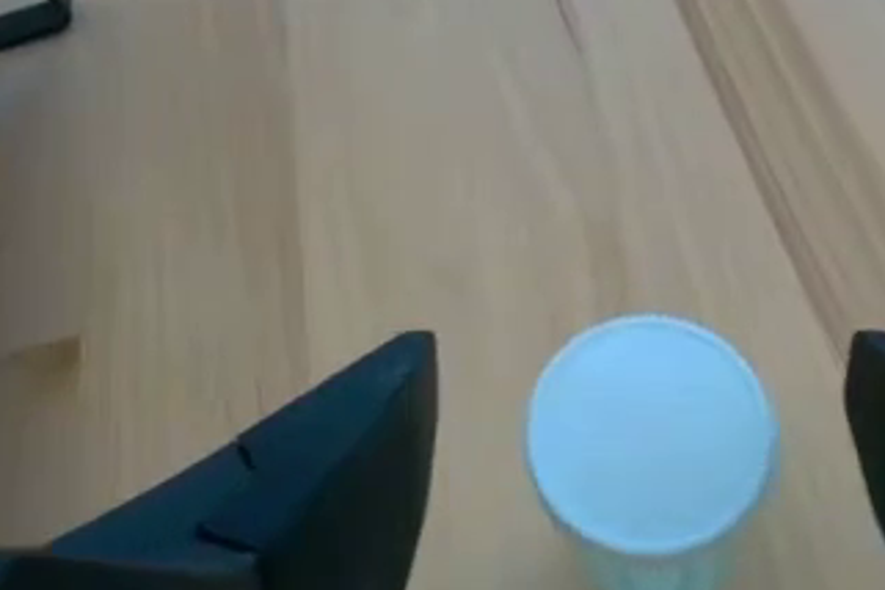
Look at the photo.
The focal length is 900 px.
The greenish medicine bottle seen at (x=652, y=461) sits 1.7 centimeters from the gripper's fingertips.
